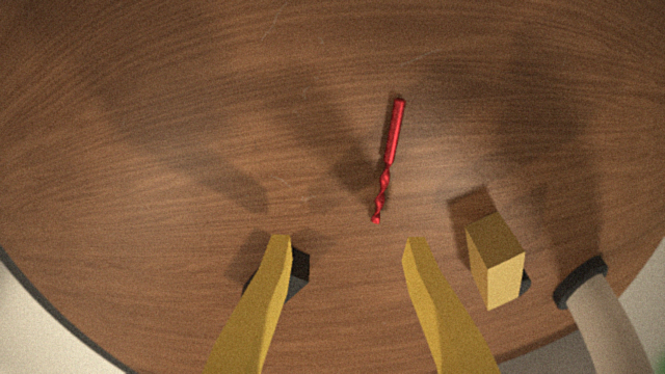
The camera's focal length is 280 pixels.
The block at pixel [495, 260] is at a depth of 146 millimeters.
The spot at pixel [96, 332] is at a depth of 313 millimeters.
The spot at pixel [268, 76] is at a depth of 118 millimeters.
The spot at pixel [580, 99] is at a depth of 122 millimeters.
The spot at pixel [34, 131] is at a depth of 117 millimeters.
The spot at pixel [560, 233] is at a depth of 193 millimeters.
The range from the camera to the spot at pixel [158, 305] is 232 millimeters.
